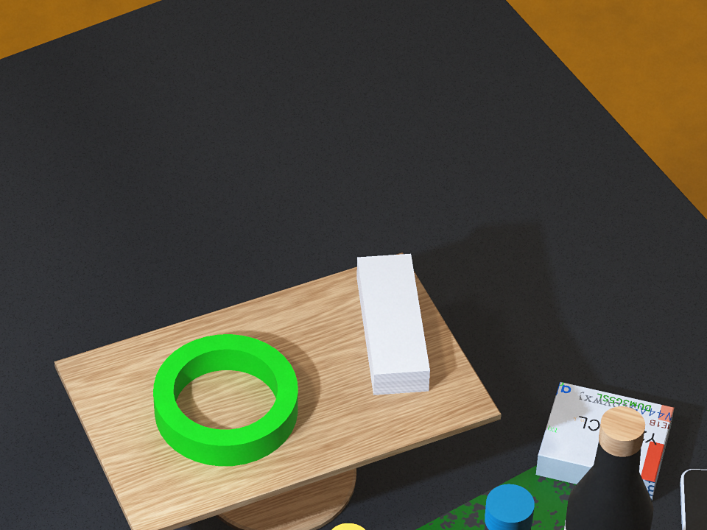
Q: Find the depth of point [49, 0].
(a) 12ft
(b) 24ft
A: (a) 12ft
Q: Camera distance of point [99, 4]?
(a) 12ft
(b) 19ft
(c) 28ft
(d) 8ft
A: (a) 12ft
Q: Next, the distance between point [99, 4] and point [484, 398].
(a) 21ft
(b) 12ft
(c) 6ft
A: (c) 6ft
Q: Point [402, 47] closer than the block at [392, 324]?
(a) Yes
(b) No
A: (b) No
